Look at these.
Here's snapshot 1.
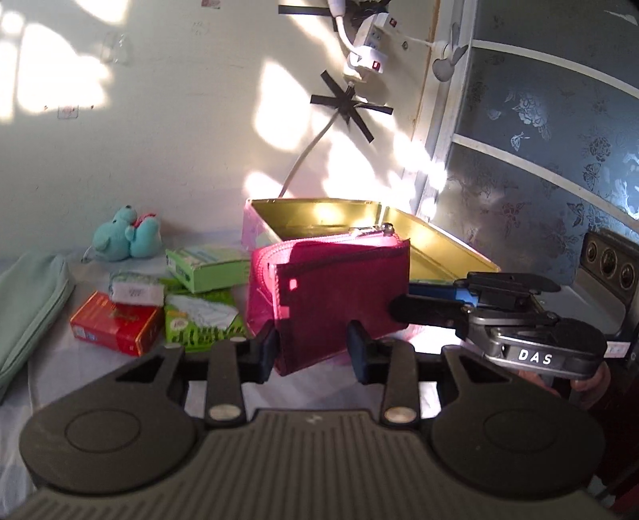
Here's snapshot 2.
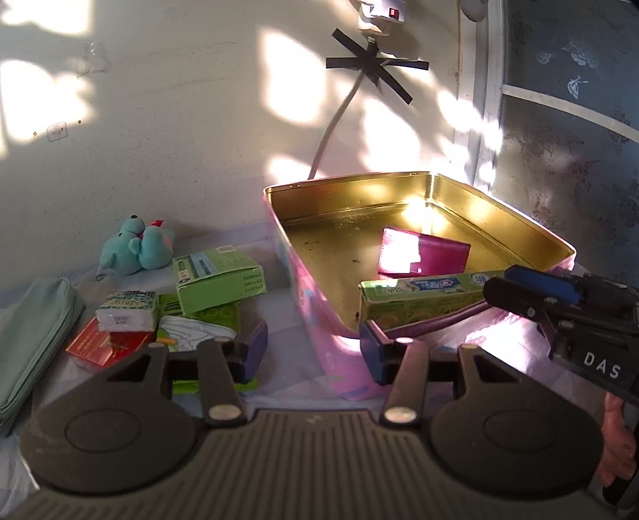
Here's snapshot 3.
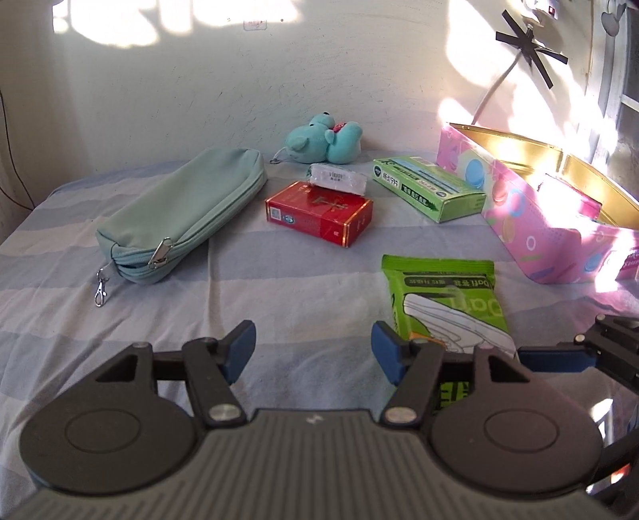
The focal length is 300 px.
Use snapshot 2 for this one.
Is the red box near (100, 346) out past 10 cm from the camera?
Yes.
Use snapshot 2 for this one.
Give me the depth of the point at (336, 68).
41.6 cm.
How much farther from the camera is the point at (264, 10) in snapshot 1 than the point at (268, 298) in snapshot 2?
4.8 cm.
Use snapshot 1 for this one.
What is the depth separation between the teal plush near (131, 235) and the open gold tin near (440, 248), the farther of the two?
15.5 cm.
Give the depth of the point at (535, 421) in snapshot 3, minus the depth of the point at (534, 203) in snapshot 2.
-46.2 cm.
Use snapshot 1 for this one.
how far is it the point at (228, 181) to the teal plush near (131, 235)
20.3 cm.
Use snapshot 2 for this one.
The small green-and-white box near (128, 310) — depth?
22.2 cm.
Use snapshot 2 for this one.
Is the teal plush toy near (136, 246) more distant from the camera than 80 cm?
No.
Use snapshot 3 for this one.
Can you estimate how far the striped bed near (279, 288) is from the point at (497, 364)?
16.8 cm.
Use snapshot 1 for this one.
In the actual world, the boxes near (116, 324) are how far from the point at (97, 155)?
27.6 cm.
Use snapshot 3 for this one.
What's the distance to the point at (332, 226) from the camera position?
25.5 cm.
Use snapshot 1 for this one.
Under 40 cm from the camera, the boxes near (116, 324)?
Yes.
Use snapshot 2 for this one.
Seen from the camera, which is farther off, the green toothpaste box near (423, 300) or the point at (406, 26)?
The point at (406, 26).
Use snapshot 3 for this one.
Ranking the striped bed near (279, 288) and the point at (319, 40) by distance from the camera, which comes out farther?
The point at (319, 40).
